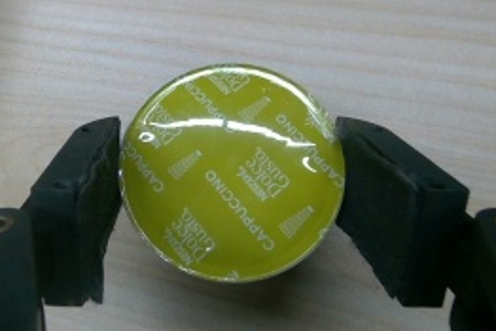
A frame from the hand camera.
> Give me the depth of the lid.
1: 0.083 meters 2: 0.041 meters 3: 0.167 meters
1: 0.083 meters
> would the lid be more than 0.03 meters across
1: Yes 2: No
1: Yes
